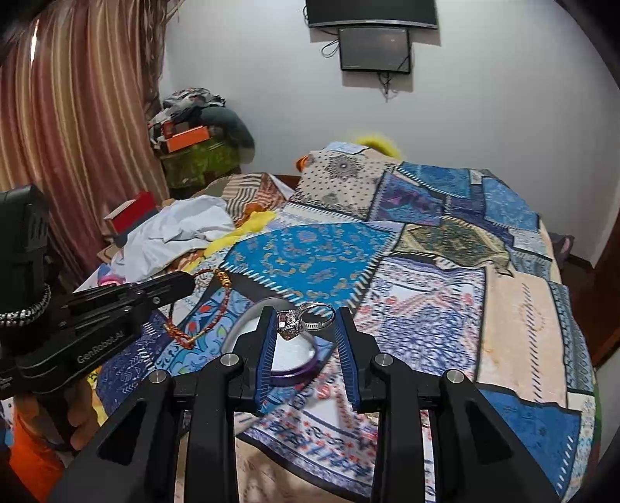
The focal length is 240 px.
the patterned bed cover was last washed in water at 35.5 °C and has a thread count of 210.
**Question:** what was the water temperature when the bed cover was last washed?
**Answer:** 35.5 °c

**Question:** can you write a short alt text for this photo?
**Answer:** a two-fingered gripper holds silver ring jewelry above a bed with a colorful patchwork-patterned cover.

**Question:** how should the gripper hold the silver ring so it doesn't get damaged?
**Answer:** grip the band gently and keep pressure off the decorated top.

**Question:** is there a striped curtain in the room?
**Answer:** yes, a striped curtain hangs on the left side.

**Question:** How far from the surface at (261,170) is the surface at (411,101), in m? Leave out the unit.
**Answer:** 1.194

